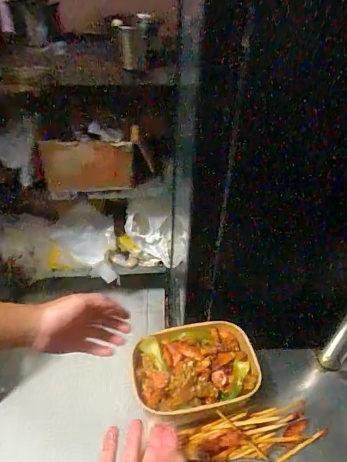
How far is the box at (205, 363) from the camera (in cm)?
51.3
